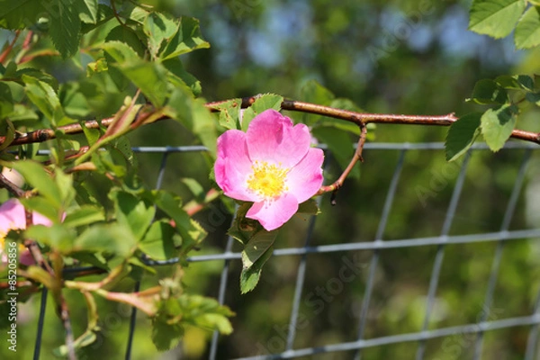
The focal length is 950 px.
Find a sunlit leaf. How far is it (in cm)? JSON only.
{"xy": [462, 135], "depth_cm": 40.8}
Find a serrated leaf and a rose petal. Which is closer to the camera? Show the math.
Serrated leaf: pixel (193, 117), depth ≈ 31.5 cm
Rose petal: pixel (234, 166), depth ≈ 38.3 cm
Comparison: 31.5 < 38.3
Closer: serrated leaf
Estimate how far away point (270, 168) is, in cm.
39.1
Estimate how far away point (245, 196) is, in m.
0.38
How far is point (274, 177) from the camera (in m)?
0.39
